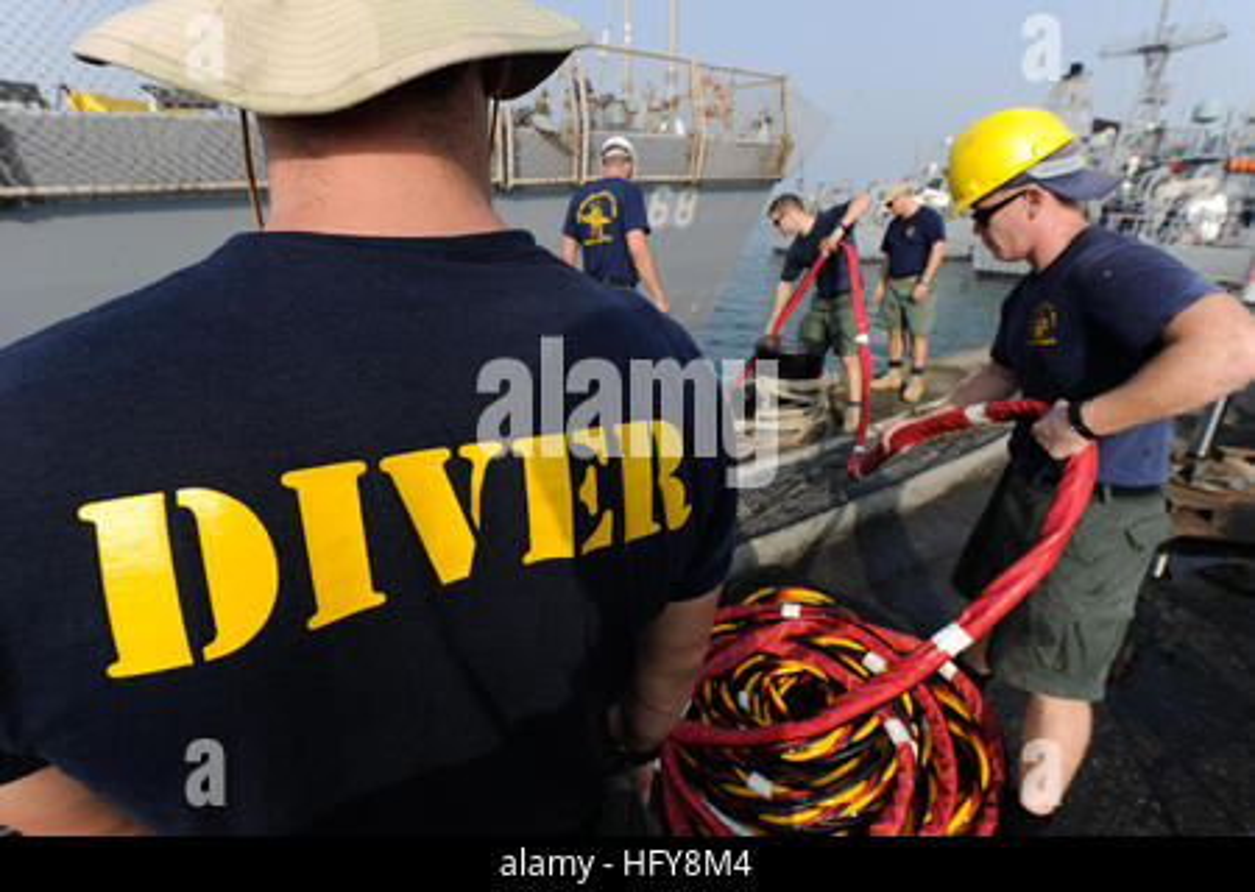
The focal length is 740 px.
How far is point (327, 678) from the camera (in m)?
0.71
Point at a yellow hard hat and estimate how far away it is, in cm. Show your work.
Pixel: (1002, 151)
Edge pixels: (952, 185), (1058, 118)
Apparent span = √((1058 − 952)² + (185 − 118)²) = 125 px
True span ≈ 25.9 cm
Depth = focal length × true span / apparent span = 740 × 25.9 / 125 = 153.3 cm
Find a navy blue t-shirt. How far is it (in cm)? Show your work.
Pixel: (1094, 341)
Edge pixels: (1100, 480), (1108, 229)
Apparent span = √((1108 − 1100)² + (480 − 229)²) = 251 px
True span ≈ 48.2 cm
Depth = focal length × true span / apparent span = 740 × 48.2 / 251 = 142.1 cm
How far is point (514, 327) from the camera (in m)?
0.72
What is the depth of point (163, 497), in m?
0.62
